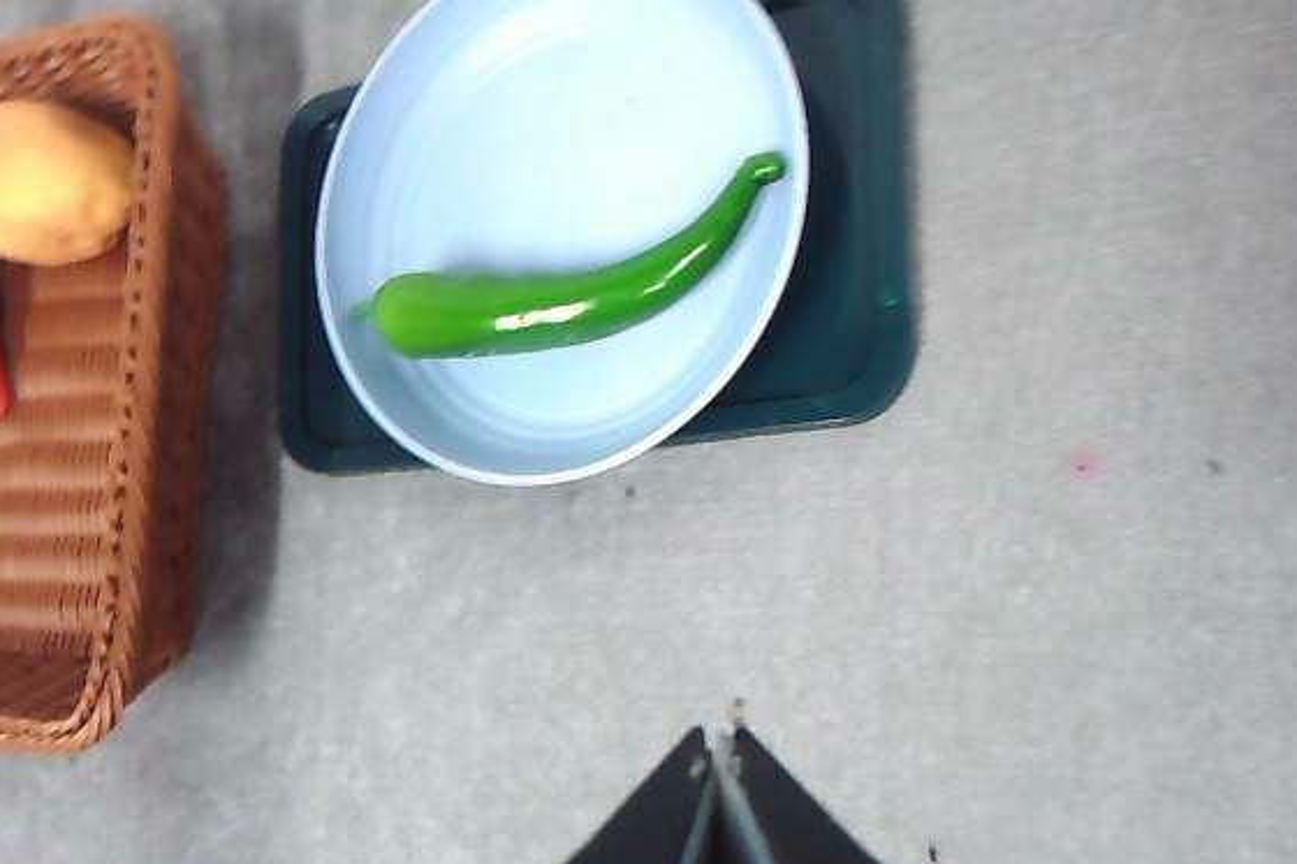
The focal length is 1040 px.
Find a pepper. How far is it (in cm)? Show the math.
Location: (566, 299)
Opposite edges: (388, 344), (741, 224)
Span in the image = √((741 - 388)² + (344 - 224)²) = 373 px
Real span ≈ 13.8 cm
Depth = focal length × real span / span in the image = 1040 × 13.8 / 373 = 38.5 cm
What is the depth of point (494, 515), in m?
0.41
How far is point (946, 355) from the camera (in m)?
0.35
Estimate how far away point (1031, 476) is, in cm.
33.7
